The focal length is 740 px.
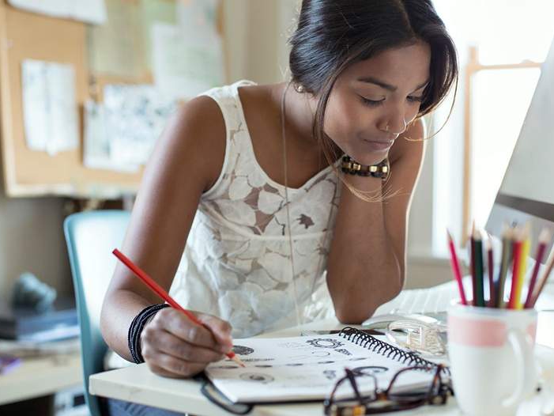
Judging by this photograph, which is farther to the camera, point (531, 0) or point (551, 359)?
point (531, 0)

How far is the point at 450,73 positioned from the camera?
3.46 ft

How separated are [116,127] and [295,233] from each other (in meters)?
1.26

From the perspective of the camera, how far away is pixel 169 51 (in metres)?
2.55

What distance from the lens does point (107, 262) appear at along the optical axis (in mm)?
1233

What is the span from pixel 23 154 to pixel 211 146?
114 centimetres

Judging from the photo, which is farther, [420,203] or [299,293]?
[420,203]

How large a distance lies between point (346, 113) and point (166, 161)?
0.26 m

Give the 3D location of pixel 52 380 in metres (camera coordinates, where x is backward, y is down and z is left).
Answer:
(-1.85, 0.43, 0.56)

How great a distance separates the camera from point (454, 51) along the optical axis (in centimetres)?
102

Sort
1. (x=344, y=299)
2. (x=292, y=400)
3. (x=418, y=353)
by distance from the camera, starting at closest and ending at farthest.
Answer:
(x=292, y=400) → (x=418, y=353) → (x=344, y=299)

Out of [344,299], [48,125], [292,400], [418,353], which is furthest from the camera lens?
[48,125]

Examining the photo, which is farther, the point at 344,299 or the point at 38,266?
the point at 38,266

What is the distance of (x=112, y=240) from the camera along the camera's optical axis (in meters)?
1.27

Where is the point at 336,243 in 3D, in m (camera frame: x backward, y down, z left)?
(-1.23, 0.06, -0.10)

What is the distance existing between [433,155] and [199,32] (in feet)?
3.18

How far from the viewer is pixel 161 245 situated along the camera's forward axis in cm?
100

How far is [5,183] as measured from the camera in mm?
2044

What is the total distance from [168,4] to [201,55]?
218 mm

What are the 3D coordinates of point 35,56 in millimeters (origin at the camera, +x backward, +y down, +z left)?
(-2103, -427, 682)

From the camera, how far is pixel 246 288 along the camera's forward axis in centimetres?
122

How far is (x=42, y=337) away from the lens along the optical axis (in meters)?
1.93

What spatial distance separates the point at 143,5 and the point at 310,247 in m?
1.49
